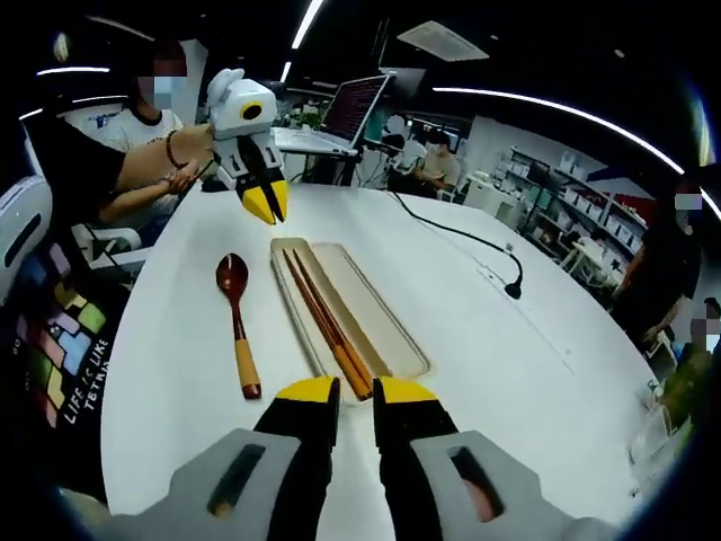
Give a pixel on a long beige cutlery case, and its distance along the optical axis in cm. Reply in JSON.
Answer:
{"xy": [371, 310], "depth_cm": 27.5}

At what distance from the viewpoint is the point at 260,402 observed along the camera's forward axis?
15.5cm

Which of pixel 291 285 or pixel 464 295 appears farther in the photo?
pixel 464 295

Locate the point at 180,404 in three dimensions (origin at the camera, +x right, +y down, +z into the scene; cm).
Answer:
(-13.9, 10.5, 12.6)

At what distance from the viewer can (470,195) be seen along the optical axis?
3.015 m

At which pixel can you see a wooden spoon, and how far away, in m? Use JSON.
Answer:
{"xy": [237, 321], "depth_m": 0.205}

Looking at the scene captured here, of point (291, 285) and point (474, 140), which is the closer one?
point (291, 285)

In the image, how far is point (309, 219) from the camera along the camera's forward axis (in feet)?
1.471

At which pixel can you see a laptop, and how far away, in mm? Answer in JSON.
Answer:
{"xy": [352, 107], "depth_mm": 616}

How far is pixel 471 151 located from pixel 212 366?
19.821 feet

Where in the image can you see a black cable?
(464, 234)

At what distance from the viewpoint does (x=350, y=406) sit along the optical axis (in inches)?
6.70

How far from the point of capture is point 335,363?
20.1cm

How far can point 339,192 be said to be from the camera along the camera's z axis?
64.7 centimetres

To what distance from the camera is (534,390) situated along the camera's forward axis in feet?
0.679

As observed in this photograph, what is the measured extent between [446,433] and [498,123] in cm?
600.3

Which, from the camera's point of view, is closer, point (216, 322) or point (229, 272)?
point (216, 322)

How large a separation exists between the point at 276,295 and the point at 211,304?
77 mm

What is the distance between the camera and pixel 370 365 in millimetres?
199

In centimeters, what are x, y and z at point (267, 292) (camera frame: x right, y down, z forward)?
(-10.3, 2.6, 25.9)

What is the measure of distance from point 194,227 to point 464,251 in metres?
0.550
